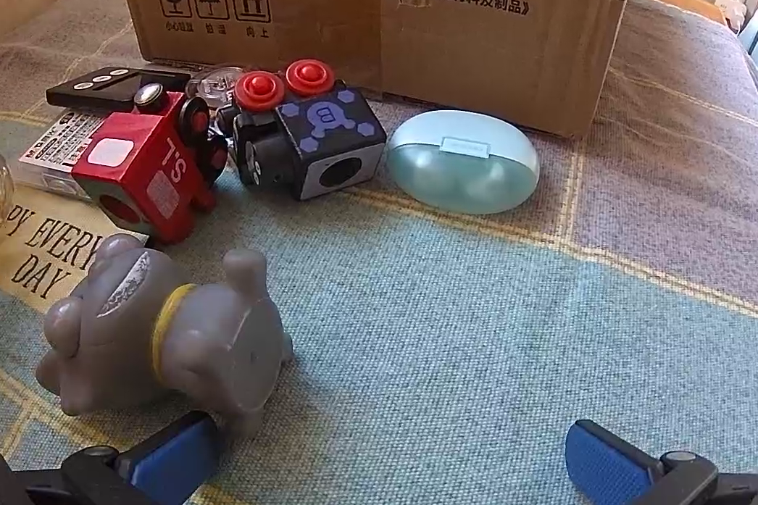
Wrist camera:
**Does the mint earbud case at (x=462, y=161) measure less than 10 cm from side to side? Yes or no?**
yes

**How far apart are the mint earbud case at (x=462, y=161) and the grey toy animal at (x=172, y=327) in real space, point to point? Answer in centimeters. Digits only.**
11.8

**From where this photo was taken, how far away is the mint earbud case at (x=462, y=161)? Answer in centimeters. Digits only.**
19.2

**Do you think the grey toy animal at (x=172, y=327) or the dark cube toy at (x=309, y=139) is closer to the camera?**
grey toy animal

